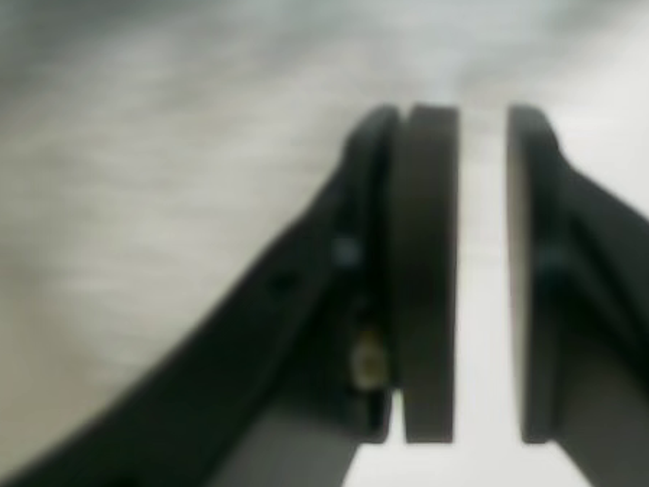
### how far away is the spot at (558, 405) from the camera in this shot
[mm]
approx. 96 mm

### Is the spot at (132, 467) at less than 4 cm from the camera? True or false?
false

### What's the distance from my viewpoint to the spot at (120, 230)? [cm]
approx. 21.3 cm

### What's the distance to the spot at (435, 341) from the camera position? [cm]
approx. 9.3 cm

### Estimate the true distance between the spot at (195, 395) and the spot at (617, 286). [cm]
approx. 4.2 cm

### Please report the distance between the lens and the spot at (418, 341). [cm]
approx. 9.3 cm

